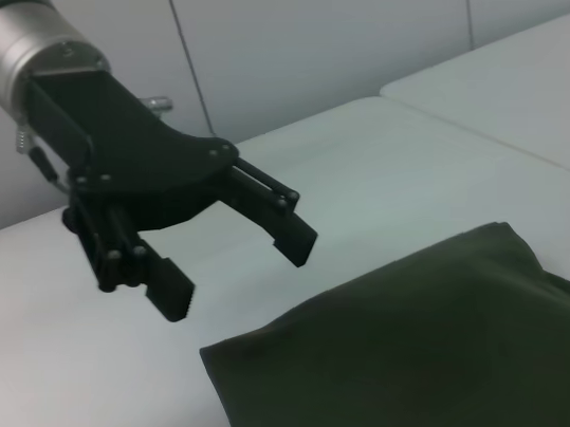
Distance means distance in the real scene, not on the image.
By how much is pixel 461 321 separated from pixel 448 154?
0.255 meters

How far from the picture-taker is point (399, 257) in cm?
48.7

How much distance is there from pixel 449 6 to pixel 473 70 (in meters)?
0.111

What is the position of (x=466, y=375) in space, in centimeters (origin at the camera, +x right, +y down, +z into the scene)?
(10.4, 9.3, 36.4)

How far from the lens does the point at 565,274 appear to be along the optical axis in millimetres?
423

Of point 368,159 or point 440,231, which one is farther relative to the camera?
point 368,159

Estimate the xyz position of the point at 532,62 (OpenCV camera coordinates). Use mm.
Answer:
(298, -182, 773)

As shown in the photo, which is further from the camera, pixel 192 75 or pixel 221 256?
pixel 192 75

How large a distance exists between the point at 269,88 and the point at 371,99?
131 millimetres

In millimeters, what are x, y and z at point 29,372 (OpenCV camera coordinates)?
(-183, 114, 467)

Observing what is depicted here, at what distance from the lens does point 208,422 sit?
0.382m

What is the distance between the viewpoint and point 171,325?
477 millimetres

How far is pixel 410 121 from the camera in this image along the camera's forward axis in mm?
713

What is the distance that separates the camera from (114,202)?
28.9 centimetres

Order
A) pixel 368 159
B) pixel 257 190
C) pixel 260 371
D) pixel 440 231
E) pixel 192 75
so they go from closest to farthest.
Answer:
pixel 257 190 → pixel 260 371 → pixel 440 231 → pixel 368 159 → pixel 192 75

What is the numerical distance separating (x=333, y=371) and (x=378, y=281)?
0.088 metres

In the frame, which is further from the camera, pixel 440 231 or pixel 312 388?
pixel 440 231

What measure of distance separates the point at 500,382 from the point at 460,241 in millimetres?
147

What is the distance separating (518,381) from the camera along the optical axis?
1.157 feet

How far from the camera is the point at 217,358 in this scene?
427mm

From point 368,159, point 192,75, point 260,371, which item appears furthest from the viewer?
point 192,75

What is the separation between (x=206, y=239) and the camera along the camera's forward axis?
581 mm
